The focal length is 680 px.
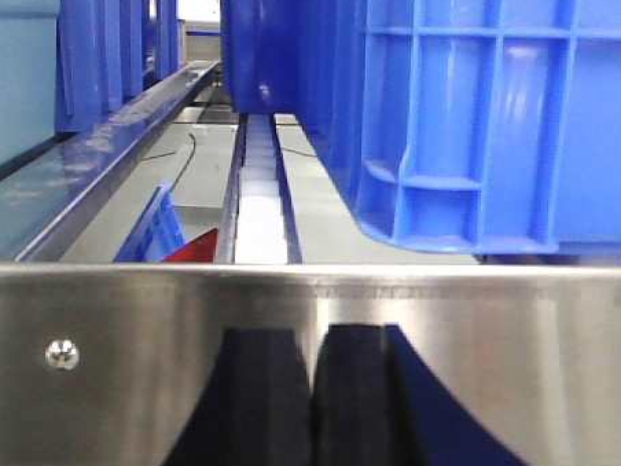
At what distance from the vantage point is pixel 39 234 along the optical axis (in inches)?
11.06

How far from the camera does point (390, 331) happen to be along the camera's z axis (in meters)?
0.108

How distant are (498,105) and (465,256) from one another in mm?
61

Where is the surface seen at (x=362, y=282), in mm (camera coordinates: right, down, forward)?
(16, 15, 206)

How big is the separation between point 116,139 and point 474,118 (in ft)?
0.993

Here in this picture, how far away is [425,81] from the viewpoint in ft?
0.787

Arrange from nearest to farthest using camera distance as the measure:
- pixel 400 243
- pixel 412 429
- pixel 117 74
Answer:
pixel 412 429, pixel 400 243, pixel 117 74

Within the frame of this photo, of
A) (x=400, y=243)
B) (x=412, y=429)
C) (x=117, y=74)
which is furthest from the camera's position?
(x=117, y=74)

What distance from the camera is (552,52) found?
0.236 m

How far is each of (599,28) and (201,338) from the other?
0.560 ft

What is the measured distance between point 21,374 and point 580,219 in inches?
7.94

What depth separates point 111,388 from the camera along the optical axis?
201 millimetres

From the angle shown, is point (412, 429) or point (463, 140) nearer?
point (412, 429)

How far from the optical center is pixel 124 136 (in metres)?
0.487

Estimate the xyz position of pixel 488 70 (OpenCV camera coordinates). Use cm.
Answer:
(6.2, -5.6, 23.4)

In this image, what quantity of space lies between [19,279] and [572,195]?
19.4cm

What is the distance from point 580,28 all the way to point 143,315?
6.85 inches

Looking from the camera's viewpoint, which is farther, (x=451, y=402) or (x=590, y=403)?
(x=590, y=403)

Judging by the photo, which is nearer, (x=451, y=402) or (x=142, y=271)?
(x=451, y=402)

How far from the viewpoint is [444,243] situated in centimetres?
25.4

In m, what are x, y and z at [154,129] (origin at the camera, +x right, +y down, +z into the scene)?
(-0.127, -0.084, 0.552)

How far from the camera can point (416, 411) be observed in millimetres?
87

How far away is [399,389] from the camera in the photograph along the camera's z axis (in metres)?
0.093
